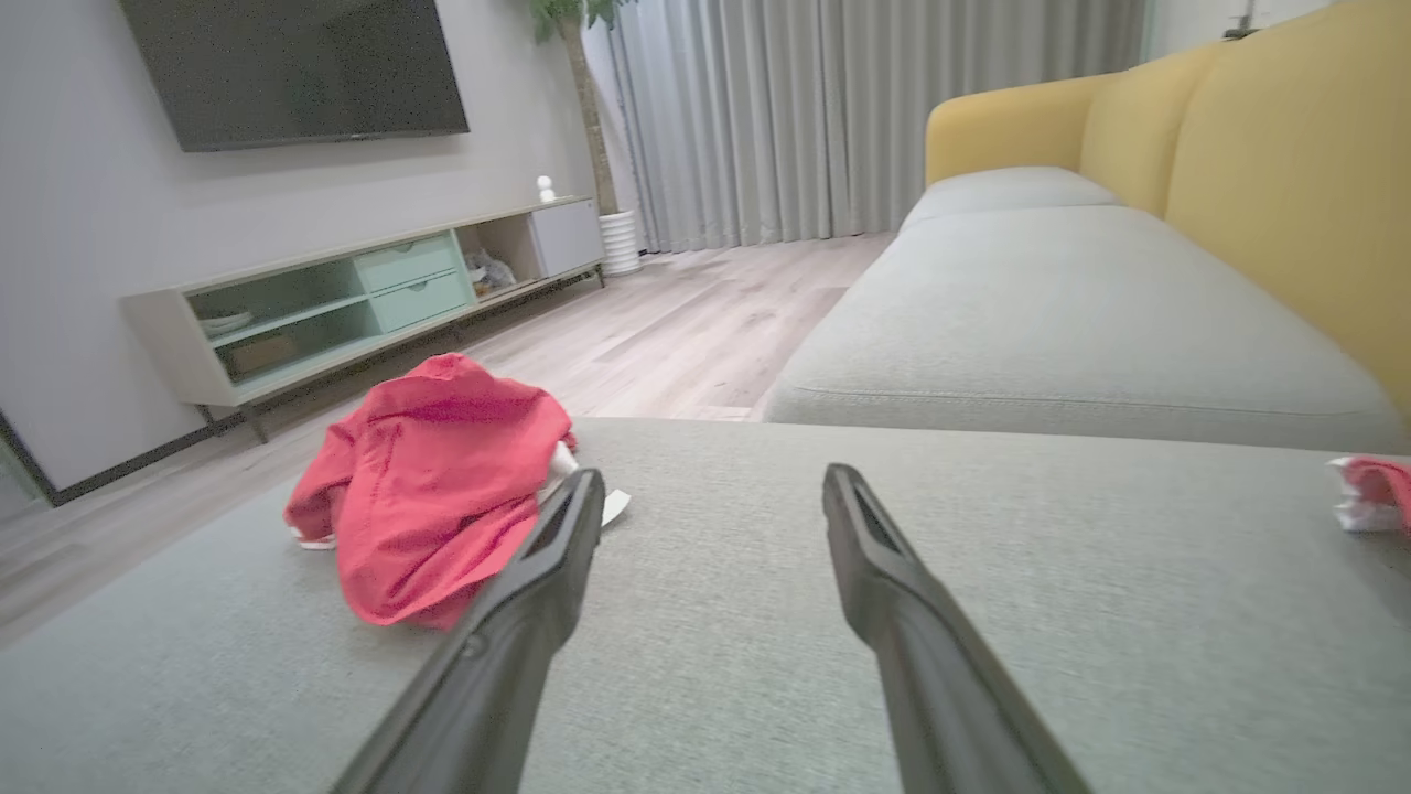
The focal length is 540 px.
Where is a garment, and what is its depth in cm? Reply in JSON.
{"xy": [430, 484], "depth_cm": 31.3}
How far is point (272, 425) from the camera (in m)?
1.843
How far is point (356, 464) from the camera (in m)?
0.323
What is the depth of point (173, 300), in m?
1.491
